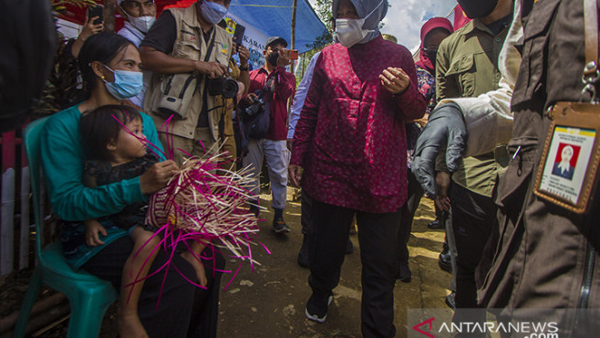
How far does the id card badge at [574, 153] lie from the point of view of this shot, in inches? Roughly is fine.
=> 18 inches
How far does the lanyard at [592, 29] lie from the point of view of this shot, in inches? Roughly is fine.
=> 19 inches
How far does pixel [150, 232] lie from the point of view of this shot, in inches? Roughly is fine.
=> 29 inches
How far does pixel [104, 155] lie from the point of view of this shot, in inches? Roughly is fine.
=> 31 inches
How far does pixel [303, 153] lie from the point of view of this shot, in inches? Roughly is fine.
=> 41 inches
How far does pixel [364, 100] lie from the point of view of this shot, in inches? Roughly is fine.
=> 37 inches
